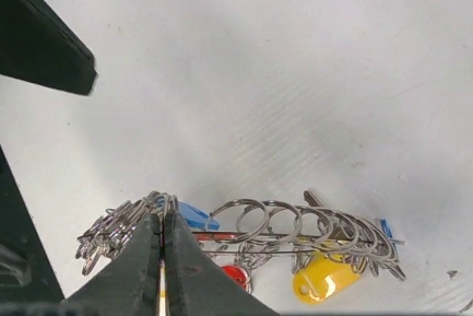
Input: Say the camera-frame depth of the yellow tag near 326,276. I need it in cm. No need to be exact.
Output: Its depth is about 28 cm.
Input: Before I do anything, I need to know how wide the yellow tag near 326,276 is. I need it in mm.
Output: I'd put it at 22 mm.
